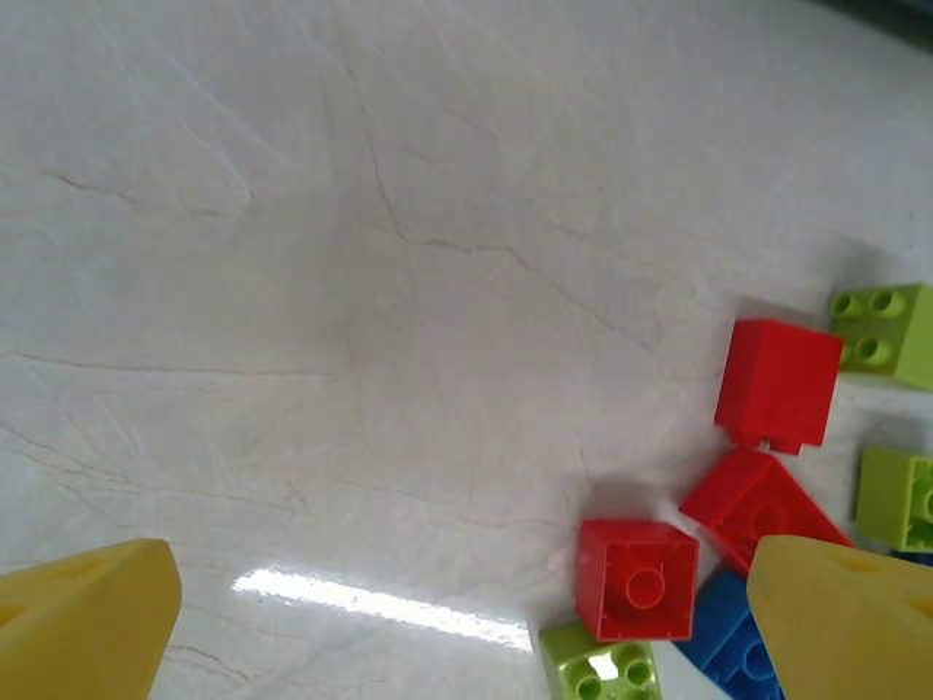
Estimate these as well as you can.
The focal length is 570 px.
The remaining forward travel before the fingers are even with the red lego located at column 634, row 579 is 6.1 cm.
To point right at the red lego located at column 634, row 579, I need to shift 5.5 cm to the right and 7.0 cm down.
